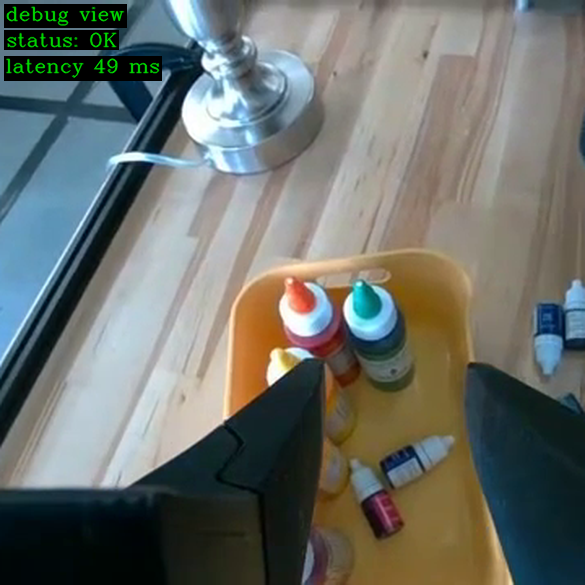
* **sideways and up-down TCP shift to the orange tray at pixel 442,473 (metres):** right 0.044 and down 0.161
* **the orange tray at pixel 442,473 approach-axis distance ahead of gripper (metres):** 0.176
